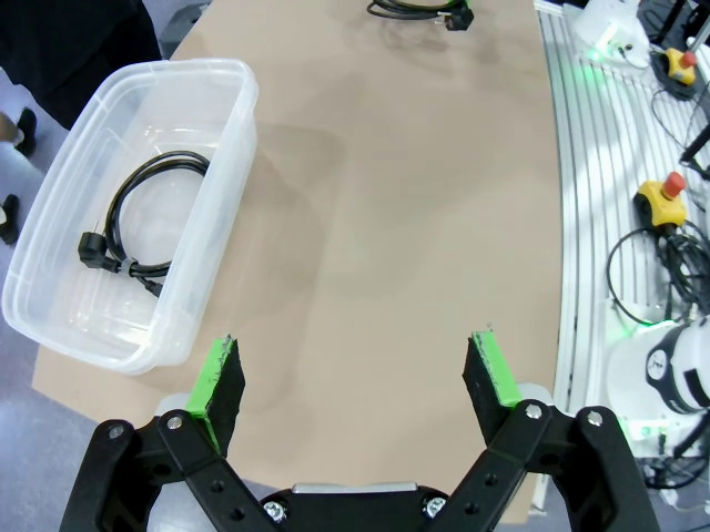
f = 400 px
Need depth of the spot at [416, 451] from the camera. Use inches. The spot at [416, 451] sits about 14.0 inches away.
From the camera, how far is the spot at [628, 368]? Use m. Looks like 0.457 metres.
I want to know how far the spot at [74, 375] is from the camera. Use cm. The camera is 38.4 centimetres from the spot at [74, 375].
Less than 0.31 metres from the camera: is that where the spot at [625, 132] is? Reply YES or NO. NO
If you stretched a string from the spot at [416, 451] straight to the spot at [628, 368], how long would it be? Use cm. ~33.9 centimetres
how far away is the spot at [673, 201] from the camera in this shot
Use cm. It's roughly 53.2 centimetres from the lens.
